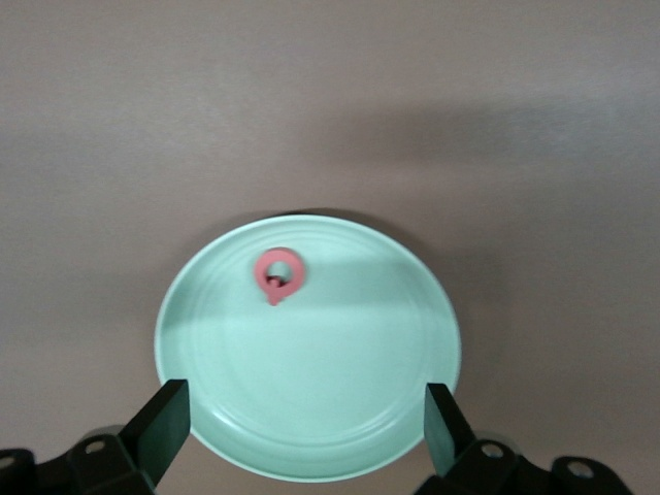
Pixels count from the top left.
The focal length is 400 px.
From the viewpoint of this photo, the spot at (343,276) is 27 centimetres away.
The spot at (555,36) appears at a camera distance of 23 centimetres.
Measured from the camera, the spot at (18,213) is 26 centimetres away.
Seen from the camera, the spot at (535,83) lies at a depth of 24 centimetres.
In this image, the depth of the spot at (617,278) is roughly 27 centimetres.
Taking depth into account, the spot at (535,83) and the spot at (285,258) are 19 centimetres apart.
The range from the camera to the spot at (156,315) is 28 centimetres.
